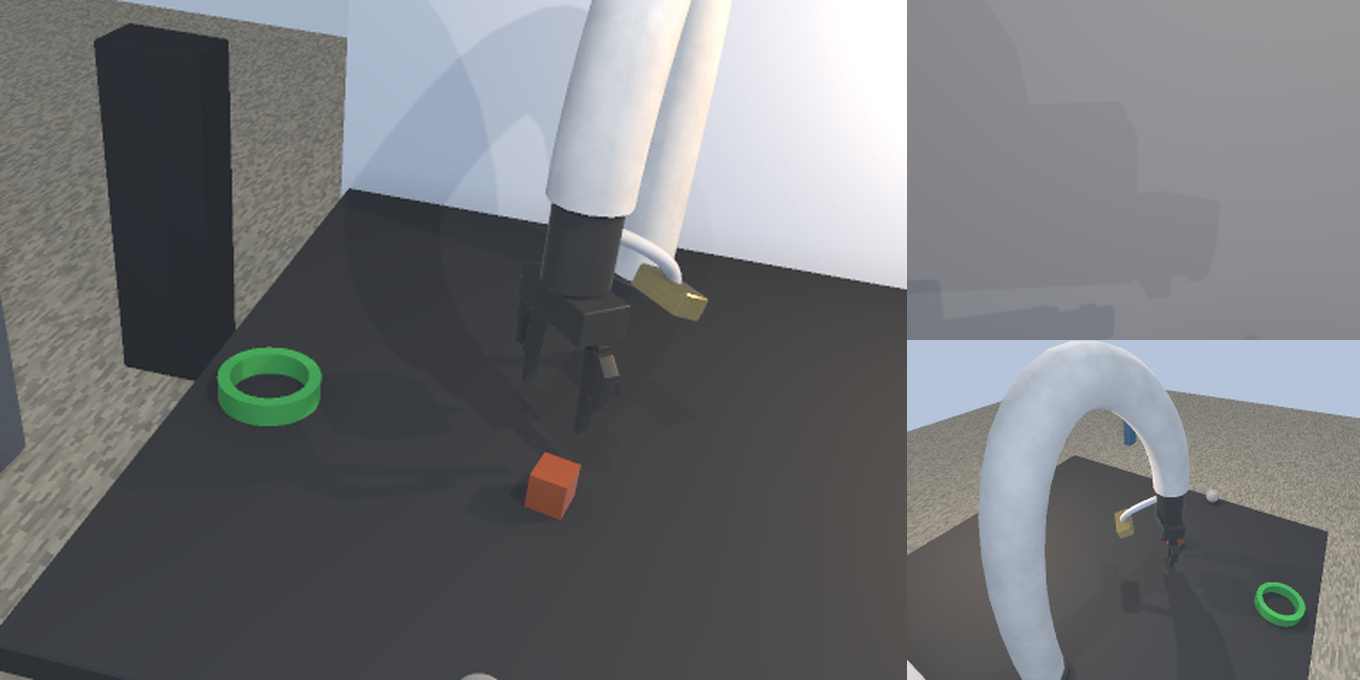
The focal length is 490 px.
[INFO] straight-line distance the surface at (1036, 7) to the surface at (1353, 27): 8.7 cm
[INFO] the surface at (950, 89) ↔ the surface at (1259, 166) distance: 9.3 cm
[INFO] measured depth of the surface at (1065, 69): 13.5 cm
[INFO] measured depth of the surface at (1322, 149): 15.5 cm
[INFO] farther of the surface at (1259, 166) and the surface at (950, 89): the surface at (1259, 166)
[INFO] distance camera to the surface at (1065, 214): 14.9 cm
[INFO] the surface at (1322, 149) to the surface at (1065, 214) dist: 8.0 cm
